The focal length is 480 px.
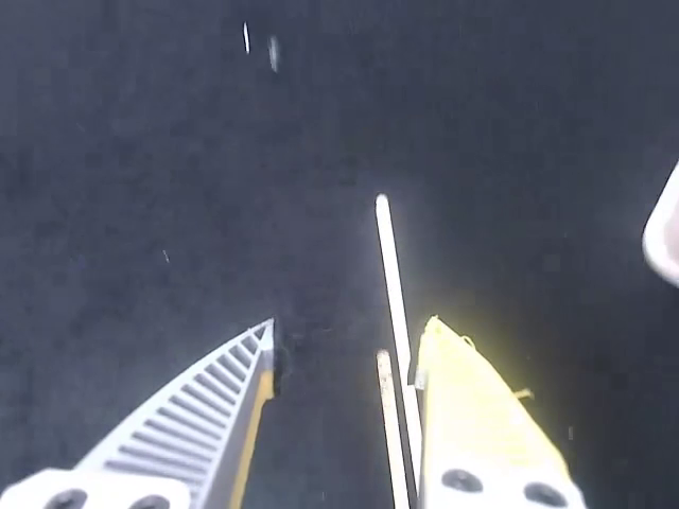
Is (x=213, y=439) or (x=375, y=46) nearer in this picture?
(x=213, y=439)

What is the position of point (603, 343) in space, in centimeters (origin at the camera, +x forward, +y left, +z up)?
(23.0, -12.6, -4.3)

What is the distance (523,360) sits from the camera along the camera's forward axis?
224 millimetres

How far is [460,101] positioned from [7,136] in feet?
0.73

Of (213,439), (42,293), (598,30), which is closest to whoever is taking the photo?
(213,439)

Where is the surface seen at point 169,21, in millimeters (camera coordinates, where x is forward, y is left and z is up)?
(247, 87, 119)

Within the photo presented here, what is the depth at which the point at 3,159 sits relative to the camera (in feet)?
0.73

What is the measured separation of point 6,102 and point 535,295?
270 mm

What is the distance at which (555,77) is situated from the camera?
26.5cm

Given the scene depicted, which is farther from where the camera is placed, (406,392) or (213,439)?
(406,392)

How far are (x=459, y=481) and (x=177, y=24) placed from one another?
25.2 cm

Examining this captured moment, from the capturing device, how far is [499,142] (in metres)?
0.25

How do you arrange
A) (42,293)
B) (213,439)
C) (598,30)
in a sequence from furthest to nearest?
(598,30), (42,293), (213,439)

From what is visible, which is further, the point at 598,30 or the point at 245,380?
the point at 598,30

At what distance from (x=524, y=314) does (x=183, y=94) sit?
19.7 centimetres

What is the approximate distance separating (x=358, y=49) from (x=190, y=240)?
135 mm

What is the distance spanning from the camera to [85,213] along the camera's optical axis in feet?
0.72

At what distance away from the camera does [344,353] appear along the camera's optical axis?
0.22 m

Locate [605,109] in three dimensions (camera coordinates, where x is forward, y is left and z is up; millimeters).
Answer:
(262, -145, 78)

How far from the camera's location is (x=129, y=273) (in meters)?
0.22

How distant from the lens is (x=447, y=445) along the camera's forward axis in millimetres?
82

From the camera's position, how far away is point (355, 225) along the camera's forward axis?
232 millimetres

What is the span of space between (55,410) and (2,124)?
0.14 metres
